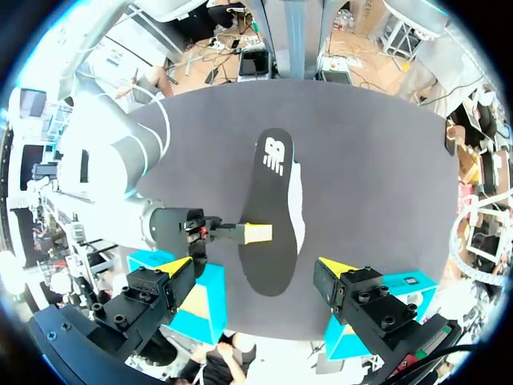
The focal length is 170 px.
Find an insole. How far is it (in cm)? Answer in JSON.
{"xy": [269, 216], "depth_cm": 23.9}
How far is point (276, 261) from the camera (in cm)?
23.4
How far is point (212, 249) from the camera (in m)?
0.549
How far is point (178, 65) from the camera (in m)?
1.376
